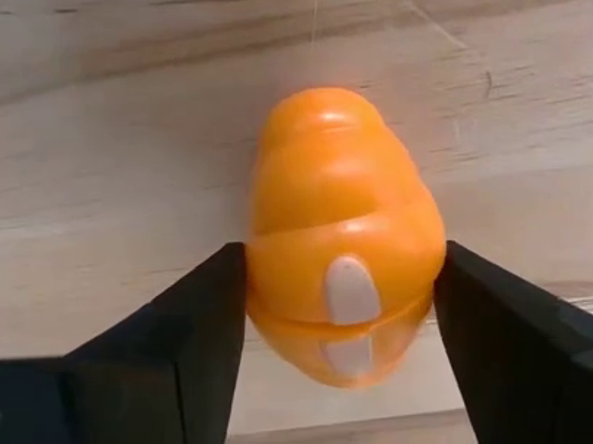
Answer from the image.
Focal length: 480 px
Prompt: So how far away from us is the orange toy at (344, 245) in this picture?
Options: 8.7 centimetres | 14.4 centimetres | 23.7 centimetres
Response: 8.7 centimetres

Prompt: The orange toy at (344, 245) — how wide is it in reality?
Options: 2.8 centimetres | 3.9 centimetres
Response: 3.9 centimetres

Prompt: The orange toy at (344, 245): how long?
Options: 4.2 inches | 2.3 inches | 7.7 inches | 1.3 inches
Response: 2.3 inches

